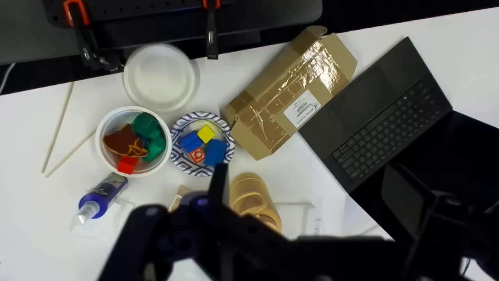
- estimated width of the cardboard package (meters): 0.156
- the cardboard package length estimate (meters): 0.315
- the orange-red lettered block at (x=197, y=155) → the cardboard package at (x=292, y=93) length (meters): 0.257
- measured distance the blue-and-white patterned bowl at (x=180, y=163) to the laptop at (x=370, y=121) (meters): 0.476
